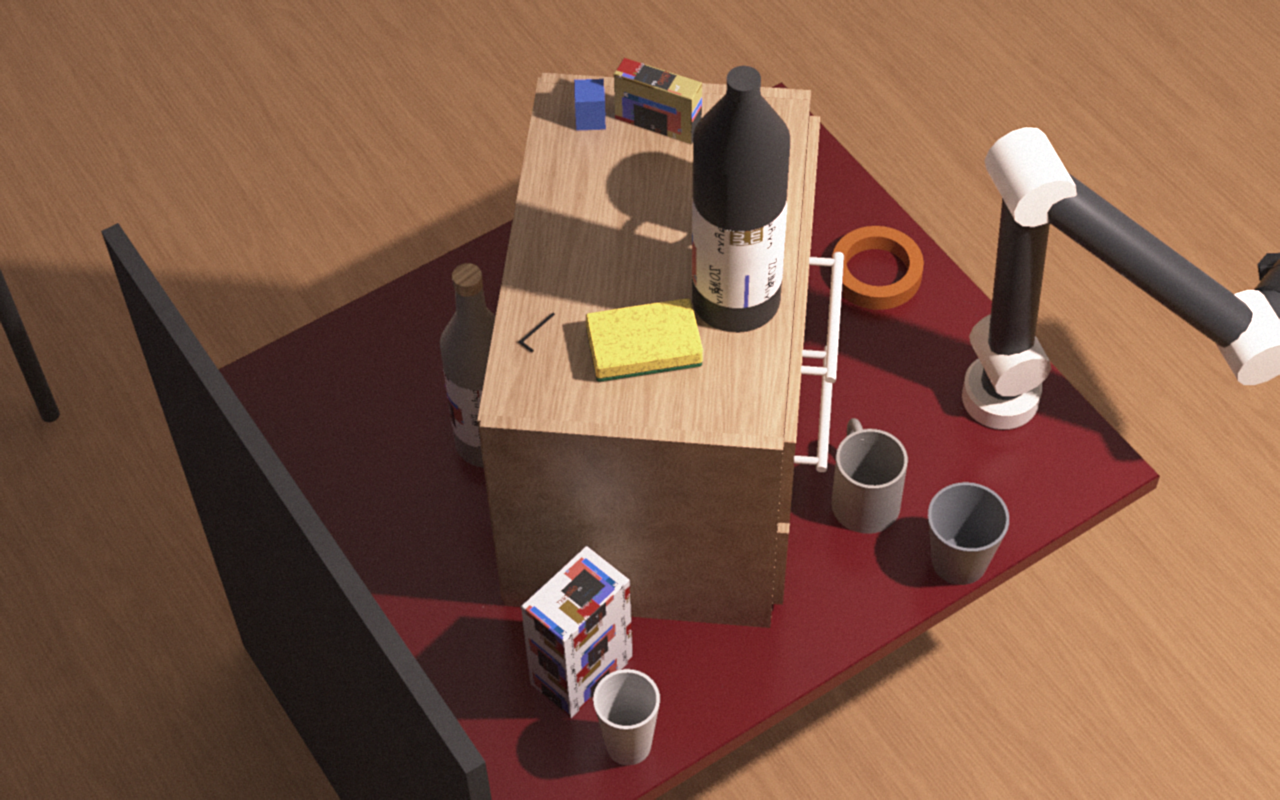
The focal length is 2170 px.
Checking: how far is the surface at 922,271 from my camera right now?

Seen from the camera, the surface at 922,271 lies at a depth of 2.57 m.

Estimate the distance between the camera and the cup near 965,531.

Relative to the camera, the cup near 965,531 sits at a depth of 2.36 m.

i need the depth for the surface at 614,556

The scene depth at the surface at 614,556 is 2.23 m.

